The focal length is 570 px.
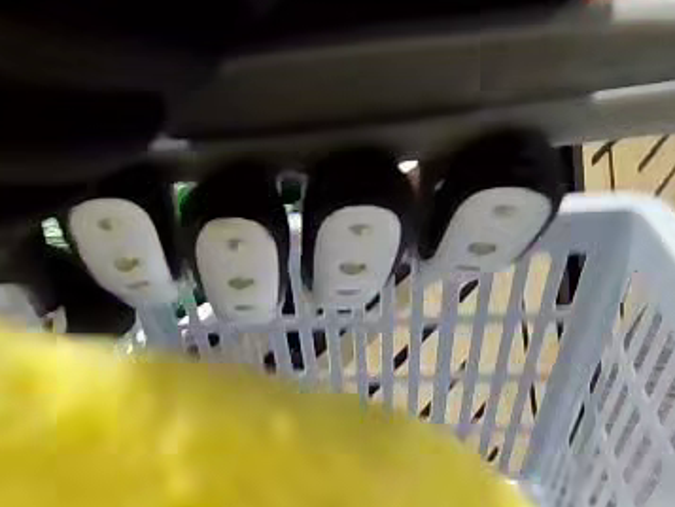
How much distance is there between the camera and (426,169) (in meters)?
0.085

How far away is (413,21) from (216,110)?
0.024 meters

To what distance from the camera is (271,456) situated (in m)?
0.098

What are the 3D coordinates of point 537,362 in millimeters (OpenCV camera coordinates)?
(98, 55, 305)

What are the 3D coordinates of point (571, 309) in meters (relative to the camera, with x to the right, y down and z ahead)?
(0.102, 0.026, 0.279)

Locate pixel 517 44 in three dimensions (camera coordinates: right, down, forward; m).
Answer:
(0.018, -0.021, 0.067)

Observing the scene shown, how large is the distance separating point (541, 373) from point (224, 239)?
268 mm

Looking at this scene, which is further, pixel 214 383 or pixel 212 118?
pixel 214 383

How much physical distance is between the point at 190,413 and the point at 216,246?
0.035 meters

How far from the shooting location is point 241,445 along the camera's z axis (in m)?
0.096

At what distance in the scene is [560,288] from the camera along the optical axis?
279 mm

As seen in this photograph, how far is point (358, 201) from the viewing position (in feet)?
0.251

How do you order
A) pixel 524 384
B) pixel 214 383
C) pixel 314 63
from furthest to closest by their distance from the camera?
pixel 524 384 > pixel 214 383 > pixel 314 63

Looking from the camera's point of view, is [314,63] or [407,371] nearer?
[314,63]

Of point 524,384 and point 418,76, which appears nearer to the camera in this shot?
point 418,76

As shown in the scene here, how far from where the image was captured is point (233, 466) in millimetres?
93

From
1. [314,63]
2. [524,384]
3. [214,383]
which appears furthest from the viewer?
[524,384]

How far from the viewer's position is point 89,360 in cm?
10.0

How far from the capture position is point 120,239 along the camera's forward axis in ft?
0.256

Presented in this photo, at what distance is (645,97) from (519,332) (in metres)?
0.258

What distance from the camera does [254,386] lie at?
0.105 meters
